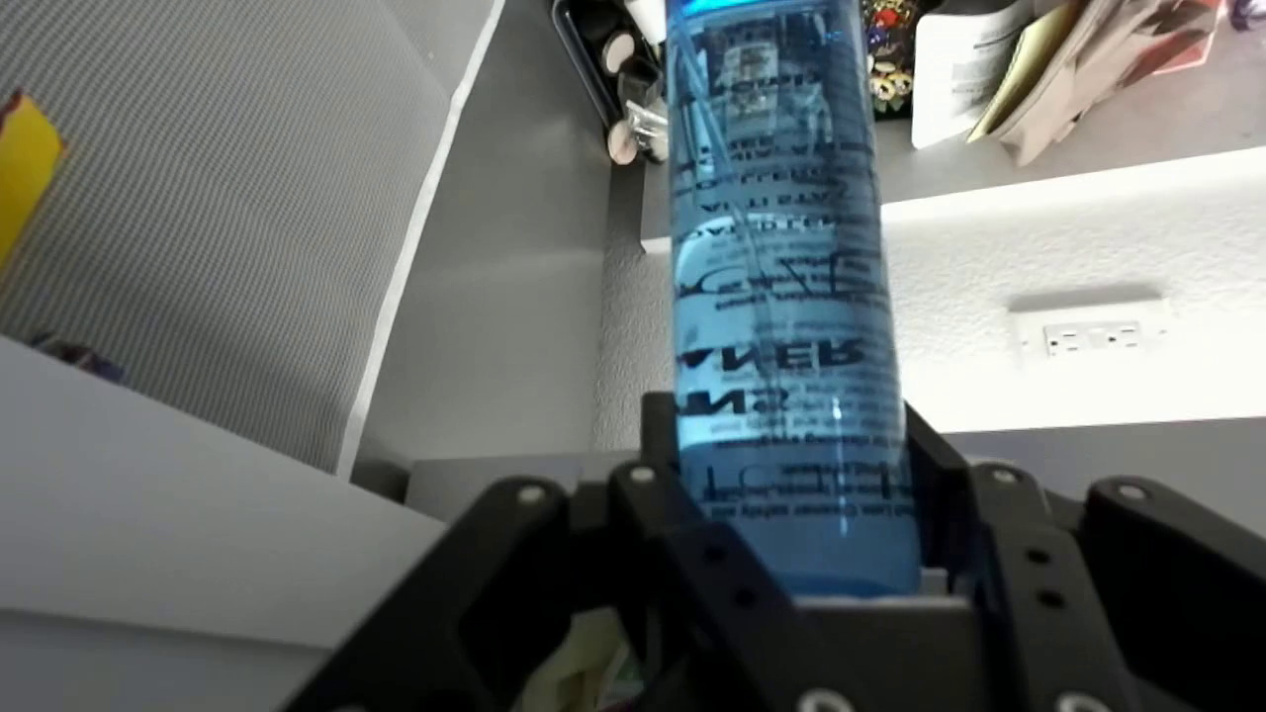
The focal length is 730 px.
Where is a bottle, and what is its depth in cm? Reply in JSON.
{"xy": [788, 392], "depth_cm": 13.2}
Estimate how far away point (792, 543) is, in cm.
12.6
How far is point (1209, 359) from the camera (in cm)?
57.2
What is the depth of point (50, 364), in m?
0.170
